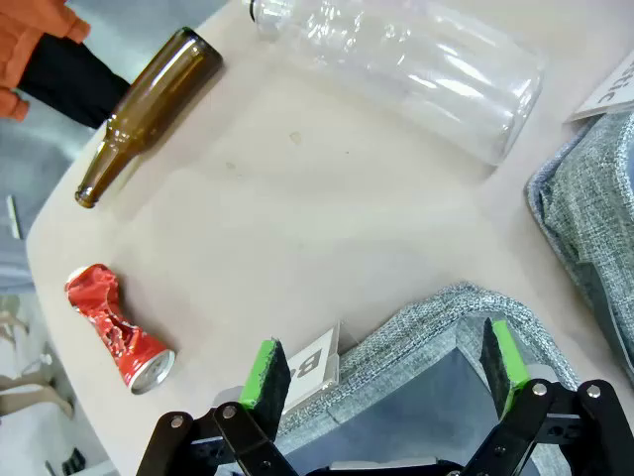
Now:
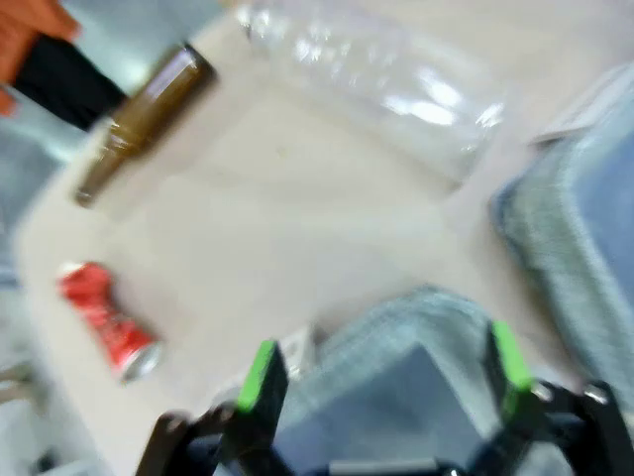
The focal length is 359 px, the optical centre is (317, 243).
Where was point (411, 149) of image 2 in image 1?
[439, 130]
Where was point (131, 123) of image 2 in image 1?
[129, 114]
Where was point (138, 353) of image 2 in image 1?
[150, 362]
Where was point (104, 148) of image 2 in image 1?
[103, 142]
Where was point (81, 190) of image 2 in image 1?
[82, 189]
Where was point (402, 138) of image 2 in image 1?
[429, 118]
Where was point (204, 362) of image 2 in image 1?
[219, 370]
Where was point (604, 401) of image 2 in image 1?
on the gripper
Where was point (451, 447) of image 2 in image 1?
hidden
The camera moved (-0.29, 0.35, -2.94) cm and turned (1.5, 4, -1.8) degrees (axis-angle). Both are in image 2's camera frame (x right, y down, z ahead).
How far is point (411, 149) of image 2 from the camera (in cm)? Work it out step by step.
Same point in image 1: (439, 130)
Lens distortion: too large to triangulate
Estimated depth ≈ 27.9 cm
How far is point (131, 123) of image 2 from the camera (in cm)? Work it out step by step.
Same point in image 1: (129, 114)
Lens distortion: too large to triangulate
Estimated depth ≈ 29.8 cm
